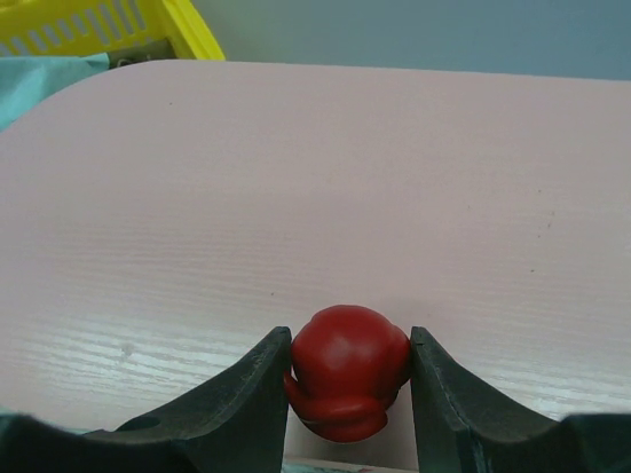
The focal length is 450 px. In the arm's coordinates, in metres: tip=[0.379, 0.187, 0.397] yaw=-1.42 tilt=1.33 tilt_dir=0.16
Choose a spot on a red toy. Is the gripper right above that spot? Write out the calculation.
Red toy: pixel (346, 369)
Spot straight below the gripper: (351, 336)
Gap right in the image ≈ 0.000 m
Gap up in the image ≈ -0.018 m
Image right, in the arm's axes = (cos(yaw), sin(yaw)) = (cos(-1.42), sin(-1.42)) = (0.150, -0.989)
Image up, in the arm's axes = (-sin(yaw), cos(yaw)) = (0.989, 0.150)
Move = gap right × image right + gap up × image up = 0.000 × (0.150, -0.989) + (-0.018) × (0.989, 0.150) = (-0.018, -0.003) m
Goal = tip + move = (0.379, 0.187) + (-0.018, -0.003) = (0.361, 0.184) m
Distance to move = √((-0.018)² + (-0.003)²) = 0.018 m
Lined up (within 0.02 m)? 0.018 < 0.02, so yes
